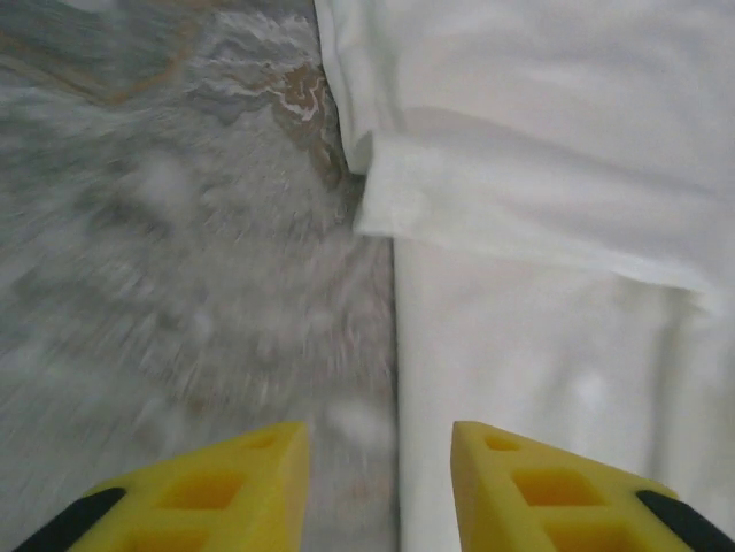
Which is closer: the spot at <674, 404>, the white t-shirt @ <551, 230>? The white t-shirt @ <551, 230>.
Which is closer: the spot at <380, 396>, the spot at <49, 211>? The spot at <49, 211>.
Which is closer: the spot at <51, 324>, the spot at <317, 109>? The spot at <51, 324>.
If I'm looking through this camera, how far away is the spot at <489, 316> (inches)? 7.7 in.
